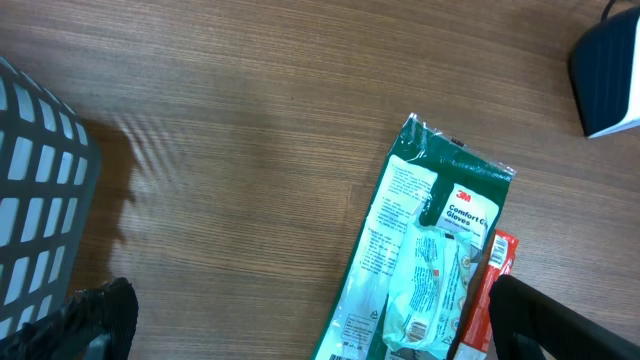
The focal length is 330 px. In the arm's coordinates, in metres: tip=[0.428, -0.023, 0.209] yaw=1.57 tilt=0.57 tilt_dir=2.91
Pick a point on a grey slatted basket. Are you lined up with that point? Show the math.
Grey slatted basket: pixel (50, 153)
Going straight down, the gripper lands at: (285, 238)
Offset right in the picture ≈ -0.155 m
Offset up in the picture ≈ 0.060 m
Picture right, in the arm's axes = (cos(yaw), sin(yaw)) = (cos(1.57), sin(1.57)) = (0.001, 1.000)
Picture up, in the arm's axes = (-sin(yaw), cos(yaw)) = (-1.000, 0.001)
Move = offset right × picture right + offset up × picture up = -0.155 × (0.001, 1.000) + 0.060 × (-1.000, 0.001) = (-0.060, -0.155) m
Target = tip + move = (0.428, -0.023) + (-0.060, -0.155) = (0.368, -0.178) m
Length of the move = √((-0.060)² + (-0.155)²) = 0.166 m
Lined up (within 0.02 m)? 0.166 ≥ 0.02, so no
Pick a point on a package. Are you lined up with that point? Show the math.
Package: pixel (436, 175)
Going straight down, the gripper lands at: (285, 238)
Offset right in the picture ≈ 0.148 m
Offset up in the picture ≈ 0.063 m
Picture right, in the arm's axes = (cos(yaw), sin(yaw)) = (cos(1.57), sin(1.57)) = (0.001, 1.000)
Picture up, in the arm's axes = (-sin(yaw), cos(yaw)) = (-1.000, 0.001)
Move = offset right × picture right + offset up × picture up = 0.148 × (0.001, 1.000) + 0.063 × (-1.000, 0.001) = (-0.063, 0.148) m
Target = tip + move = (0.428, -0.023) + (-0.063, 0.148) = (0.365, 0.125) m
Length of the move = √((-0.063)² + 0.148²) = 0.161 m
Lined up (within 0.02 m)? 0.161 ≥ 0.02, so no
